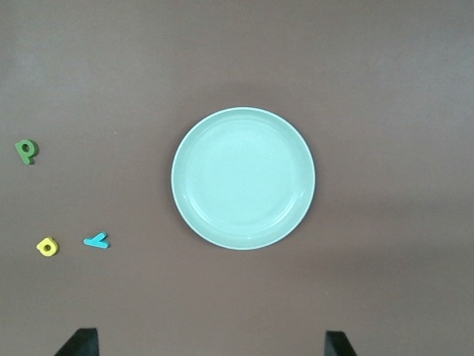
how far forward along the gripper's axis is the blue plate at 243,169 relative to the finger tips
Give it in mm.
395
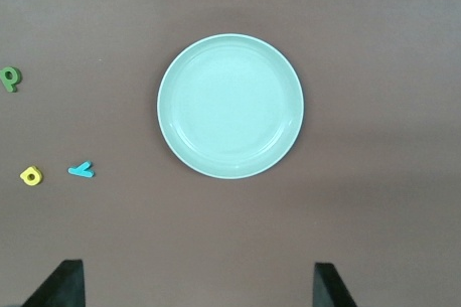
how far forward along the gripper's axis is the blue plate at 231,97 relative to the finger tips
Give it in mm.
394
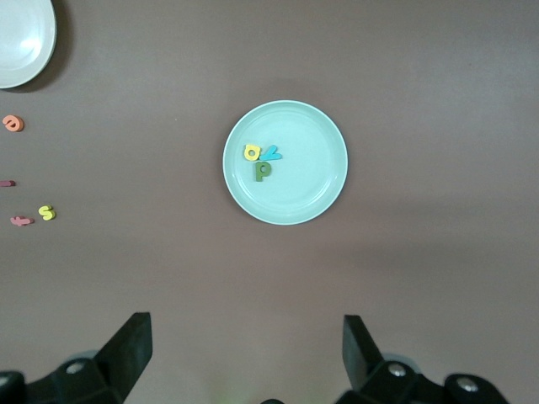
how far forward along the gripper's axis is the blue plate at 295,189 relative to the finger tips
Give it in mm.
393
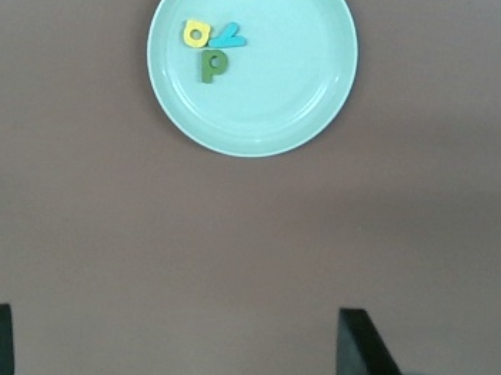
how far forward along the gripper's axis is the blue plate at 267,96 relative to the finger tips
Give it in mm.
395
